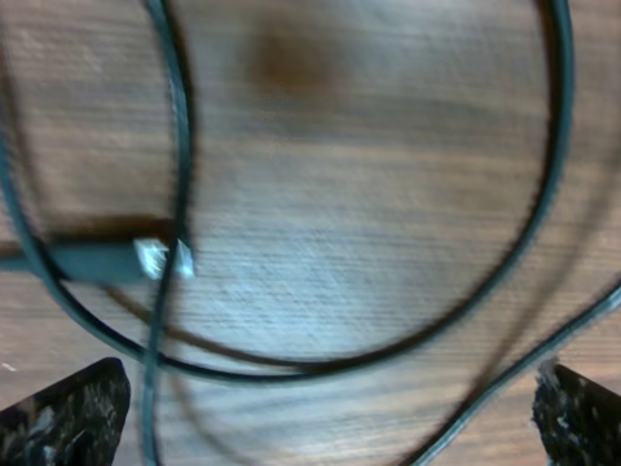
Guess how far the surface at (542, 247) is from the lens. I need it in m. That's 0.128 m.
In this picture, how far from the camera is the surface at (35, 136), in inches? Close to 4.3 in.
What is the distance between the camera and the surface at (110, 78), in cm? Roughly 10.4 cm.
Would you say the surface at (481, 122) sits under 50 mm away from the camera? No.
